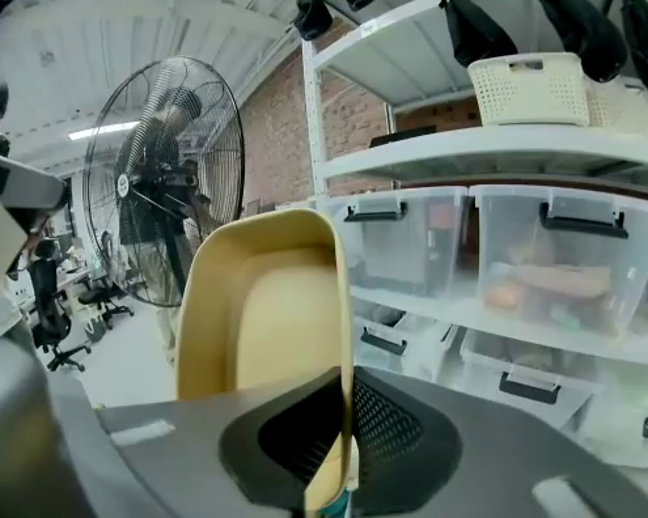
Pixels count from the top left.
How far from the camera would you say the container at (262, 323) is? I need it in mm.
about 160 mm
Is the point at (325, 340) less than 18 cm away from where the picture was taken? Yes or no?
yes
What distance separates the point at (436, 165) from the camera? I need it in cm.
about 50.0 cm
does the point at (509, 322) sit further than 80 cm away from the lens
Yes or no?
no
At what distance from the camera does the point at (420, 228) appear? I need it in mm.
about 427 mm
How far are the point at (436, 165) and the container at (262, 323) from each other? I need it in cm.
about 60.8 cm
